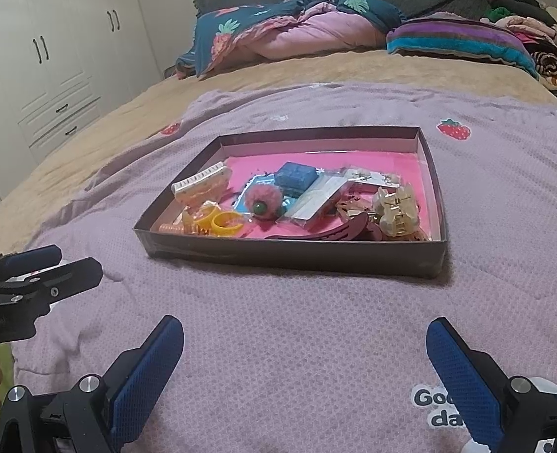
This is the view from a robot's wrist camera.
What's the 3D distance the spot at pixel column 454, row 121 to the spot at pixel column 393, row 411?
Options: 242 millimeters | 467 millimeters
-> 467 millimeters
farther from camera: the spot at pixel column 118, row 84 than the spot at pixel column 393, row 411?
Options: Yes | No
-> Yes
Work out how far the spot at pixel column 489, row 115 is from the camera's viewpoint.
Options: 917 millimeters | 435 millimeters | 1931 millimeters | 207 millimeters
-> 435 millimeters
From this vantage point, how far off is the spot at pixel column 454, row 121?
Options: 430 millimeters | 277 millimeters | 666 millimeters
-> 430 millimeters
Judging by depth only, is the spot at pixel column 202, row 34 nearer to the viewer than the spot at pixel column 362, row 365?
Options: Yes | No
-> No
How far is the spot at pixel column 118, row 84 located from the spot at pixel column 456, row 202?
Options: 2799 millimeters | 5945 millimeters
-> 2799 millimeters
